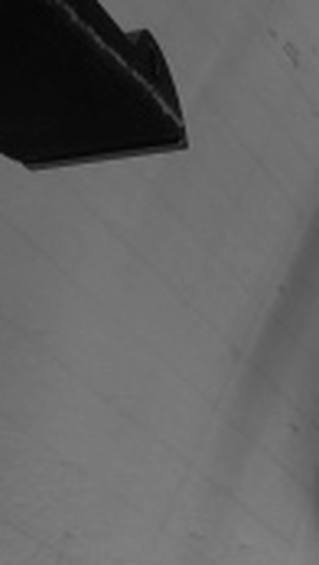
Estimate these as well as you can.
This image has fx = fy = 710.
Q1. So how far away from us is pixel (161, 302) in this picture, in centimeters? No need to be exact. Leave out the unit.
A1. 20

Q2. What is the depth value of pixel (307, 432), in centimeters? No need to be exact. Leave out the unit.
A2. 22

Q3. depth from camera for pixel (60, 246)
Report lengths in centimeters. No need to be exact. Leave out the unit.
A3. 18

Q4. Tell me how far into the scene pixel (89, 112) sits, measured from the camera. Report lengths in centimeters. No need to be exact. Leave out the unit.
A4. 9

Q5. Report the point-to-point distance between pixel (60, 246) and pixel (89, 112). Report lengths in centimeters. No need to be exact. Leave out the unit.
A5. 10

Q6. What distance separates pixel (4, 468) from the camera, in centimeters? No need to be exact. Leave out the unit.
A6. 16

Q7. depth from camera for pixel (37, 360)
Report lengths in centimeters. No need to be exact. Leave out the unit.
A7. 17

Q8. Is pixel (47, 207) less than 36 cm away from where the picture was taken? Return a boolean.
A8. true

